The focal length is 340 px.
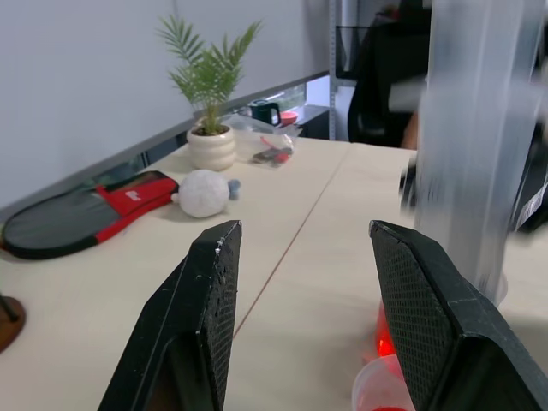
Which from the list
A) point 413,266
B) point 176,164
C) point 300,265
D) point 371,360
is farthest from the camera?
point 176,164

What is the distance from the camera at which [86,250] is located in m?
0.465

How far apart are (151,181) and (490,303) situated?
0.589m

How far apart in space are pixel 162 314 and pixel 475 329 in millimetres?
56

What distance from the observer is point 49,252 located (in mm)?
448

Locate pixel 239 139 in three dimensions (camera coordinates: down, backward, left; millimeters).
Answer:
(-145, -726, 72)

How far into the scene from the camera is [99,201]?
548 millimetres

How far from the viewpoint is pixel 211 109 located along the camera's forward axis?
64.7cm

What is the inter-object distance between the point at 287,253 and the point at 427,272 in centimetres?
38.5

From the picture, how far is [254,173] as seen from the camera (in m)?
0.659

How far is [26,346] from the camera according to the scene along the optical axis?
1.098ft

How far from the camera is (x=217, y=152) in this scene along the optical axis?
64.9 cm

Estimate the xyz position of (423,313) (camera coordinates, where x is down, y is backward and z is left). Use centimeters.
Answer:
(2.1, -6.7, -3.0)

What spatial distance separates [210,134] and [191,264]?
60.8cm

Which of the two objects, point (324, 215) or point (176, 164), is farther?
point (176, 164)

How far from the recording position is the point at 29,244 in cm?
45.7

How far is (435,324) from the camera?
63mm

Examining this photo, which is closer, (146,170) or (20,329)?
(20,329)

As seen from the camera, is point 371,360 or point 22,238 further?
point 22,238

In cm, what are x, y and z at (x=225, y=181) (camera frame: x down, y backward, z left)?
(-4.0, -52.4, 7.3)

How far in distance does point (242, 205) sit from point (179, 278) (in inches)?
19.08

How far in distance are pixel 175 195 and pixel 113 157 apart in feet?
1.274

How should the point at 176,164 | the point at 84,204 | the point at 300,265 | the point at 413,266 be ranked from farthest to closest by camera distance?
the point at 176,164 > the point at 84,204 > the point at 300,265 > the point at 413,266
